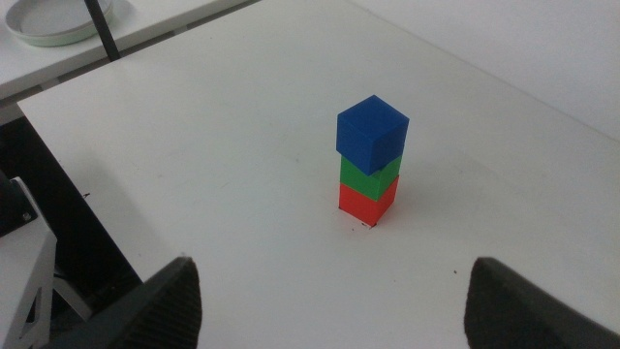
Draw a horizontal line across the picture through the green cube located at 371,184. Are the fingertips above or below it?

In the picture, the fingertips are below the green cube located at 371,184.

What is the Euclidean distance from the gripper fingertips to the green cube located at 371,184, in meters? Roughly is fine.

About 0.36 m straight-line.

